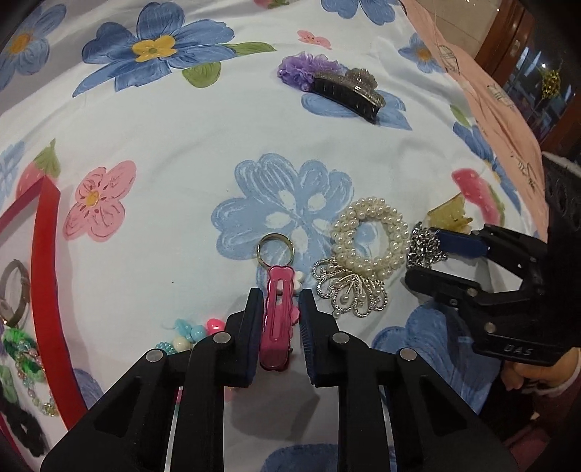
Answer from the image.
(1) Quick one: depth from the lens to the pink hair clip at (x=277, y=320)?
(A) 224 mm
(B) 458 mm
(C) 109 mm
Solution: C
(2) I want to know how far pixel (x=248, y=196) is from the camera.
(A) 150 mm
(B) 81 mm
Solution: A
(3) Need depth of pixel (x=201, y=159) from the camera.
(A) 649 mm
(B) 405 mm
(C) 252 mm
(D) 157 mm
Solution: D
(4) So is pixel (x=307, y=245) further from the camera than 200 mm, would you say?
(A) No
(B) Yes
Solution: A
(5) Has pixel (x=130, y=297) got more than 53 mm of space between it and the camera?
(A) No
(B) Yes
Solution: B
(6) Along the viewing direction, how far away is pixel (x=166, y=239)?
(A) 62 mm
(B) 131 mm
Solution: B
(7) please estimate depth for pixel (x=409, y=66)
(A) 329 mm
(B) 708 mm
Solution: A
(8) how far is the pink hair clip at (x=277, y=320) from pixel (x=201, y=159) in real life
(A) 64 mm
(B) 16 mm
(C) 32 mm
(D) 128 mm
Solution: D
